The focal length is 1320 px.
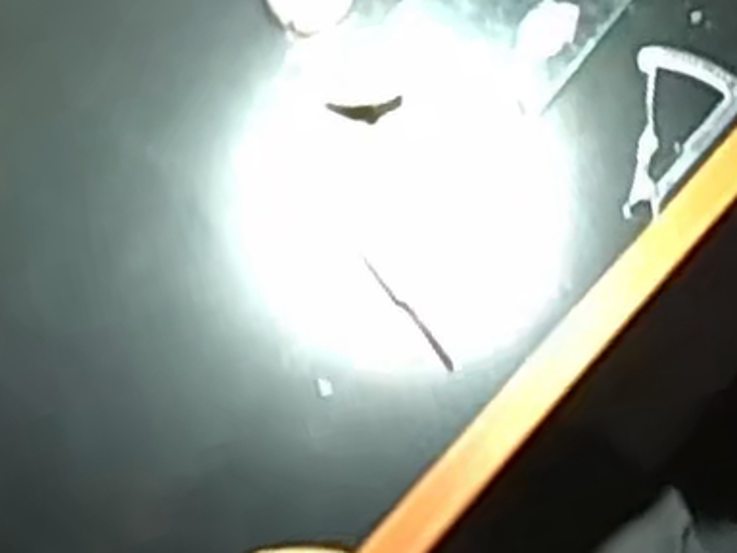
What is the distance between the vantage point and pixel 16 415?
721 mm

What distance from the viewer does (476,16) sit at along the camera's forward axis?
29.08 inches

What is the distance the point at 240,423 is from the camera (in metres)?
0.703

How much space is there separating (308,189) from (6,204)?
16.4cm

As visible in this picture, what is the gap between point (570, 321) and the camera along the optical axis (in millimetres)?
693

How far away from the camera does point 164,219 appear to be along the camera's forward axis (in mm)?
729

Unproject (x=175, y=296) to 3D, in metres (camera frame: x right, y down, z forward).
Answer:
(-0.102, 0.010, 0.722)

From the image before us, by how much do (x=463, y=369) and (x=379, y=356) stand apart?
0.147 feet

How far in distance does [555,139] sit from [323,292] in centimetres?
15.1

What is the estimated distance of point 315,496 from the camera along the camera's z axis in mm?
687

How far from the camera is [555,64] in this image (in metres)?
0.726

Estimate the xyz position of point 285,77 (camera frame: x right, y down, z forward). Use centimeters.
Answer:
(-4.7, -11.1, 74.1)

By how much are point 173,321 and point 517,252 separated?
0.611 ft

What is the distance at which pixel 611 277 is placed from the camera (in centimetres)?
69.5

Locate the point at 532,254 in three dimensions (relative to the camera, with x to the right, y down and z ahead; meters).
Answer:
(0.087, -0.012, 0.700)

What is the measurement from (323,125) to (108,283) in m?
0.142

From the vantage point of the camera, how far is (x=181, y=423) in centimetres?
70.9

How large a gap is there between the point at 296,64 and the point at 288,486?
232mm
